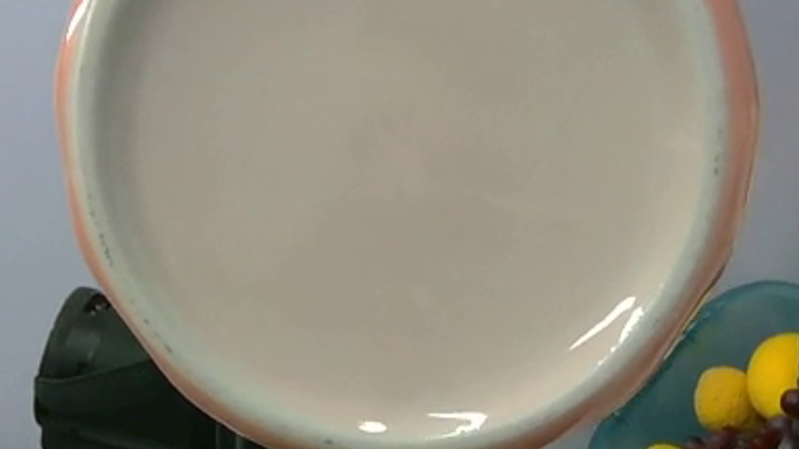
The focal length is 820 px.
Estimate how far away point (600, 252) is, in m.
0.08
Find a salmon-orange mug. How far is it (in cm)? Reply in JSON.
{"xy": [407, 86], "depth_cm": 8.1}
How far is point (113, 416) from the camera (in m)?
0.29
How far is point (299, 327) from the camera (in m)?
0.09
